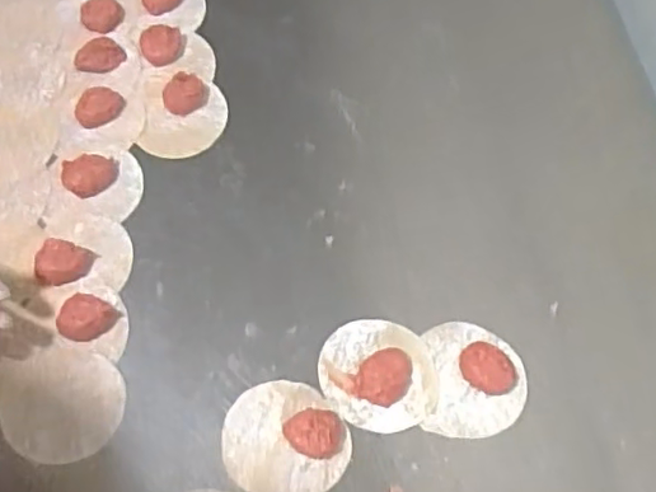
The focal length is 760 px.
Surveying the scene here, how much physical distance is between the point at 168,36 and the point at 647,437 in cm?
50.0

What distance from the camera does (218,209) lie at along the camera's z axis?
24.25 inches

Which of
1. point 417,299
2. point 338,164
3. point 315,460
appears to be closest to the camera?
point 315,460

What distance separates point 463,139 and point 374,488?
0.297 m

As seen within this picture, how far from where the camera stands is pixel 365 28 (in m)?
0.711

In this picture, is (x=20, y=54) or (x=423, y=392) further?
(x=20, y=54)

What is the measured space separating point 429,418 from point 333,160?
228 millimetres

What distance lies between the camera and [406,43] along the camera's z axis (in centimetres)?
70.3

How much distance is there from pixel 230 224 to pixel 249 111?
106 mm

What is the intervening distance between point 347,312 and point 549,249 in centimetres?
16.4

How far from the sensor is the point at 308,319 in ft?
1.849

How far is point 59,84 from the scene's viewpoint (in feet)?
2.127

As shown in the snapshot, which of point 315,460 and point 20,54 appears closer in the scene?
point 315,460

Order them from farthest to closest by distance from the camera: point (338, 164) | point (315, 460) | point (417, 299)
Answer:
1. point (338, 164)
2. point (417, 299)
3. point (315, 460)

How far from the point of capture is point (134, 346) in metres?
0.545

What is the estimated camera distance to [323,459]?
513 mm

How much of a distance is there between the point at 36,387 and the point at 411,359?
270 mm

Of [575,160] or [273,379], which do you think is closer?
[273,379]

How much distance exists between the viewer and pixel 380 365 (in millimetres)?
533

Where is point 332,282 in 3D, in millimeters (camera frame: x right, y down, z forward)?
(3, 28, 583)

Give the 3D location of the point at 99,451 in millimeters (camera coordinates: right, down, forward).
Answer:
(-158, 143, 509)

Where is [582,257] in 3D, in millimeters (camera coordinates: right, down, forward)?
(192, 9, 592)

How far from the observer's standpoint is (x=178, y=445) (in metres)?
0.512
